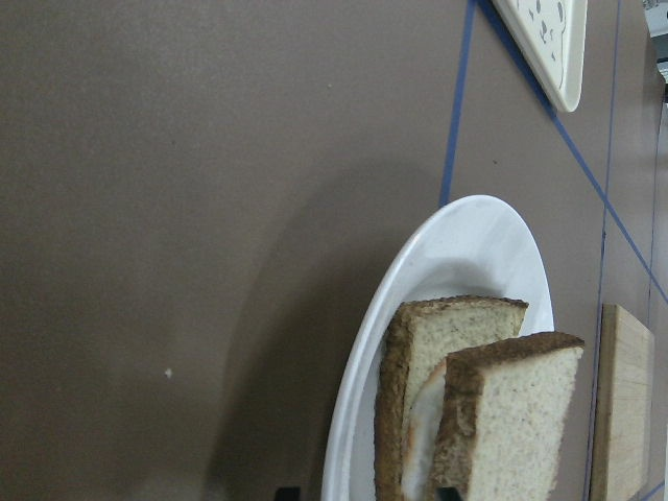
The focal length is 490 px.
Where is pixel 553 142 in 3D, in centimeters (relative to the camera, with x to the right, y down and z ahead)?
(19.1, -9.7, 42.3)

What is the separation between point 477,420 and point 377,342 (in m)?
0.046

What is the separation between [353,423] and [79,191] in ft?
0.339

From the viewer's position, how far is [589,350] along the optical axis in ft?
1.755

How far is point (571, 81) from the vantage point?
17.06 inches

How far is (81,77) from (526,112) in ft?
1.082

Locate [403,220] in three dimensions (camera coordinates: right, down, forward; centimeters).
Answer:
(3.4, -1.6, 23.9)

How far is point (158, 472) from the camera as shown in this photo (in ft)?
0.463

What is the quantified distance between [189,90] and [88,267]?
6.0cm

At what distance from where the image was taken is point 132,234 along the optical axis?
0.134 meters

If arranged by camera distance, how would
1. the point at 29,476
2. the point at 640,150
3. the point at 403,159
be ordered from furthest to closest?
the point at 640,150
the point at 403,159
the point at 29,476

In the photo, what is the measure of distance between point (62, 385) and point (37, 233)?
38mm

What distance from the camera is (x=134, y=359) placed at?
135 mm

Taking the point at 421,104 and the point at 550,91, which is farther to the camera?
the point at 550,91

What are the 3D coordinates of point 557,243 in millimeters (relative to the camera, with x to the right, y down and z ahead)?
(201, -9, 436)

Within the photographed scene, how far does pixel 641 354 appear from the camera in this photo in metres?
0.717

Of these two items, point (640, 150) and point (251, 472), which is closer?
point (251, 472)

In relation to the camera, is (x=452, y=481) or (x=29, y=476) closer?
(x=29, y=476)

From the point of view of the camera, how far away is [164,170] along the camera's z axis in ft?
0.463

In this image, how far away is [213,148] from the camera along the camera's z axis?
0.504ft

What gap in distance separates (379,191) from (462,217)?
3.9 centimetres

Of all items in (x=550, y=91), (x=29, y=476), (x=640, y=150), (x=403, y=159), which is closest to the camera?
(x=29, y=476)

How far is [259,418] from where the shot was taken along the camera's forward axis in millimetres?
170
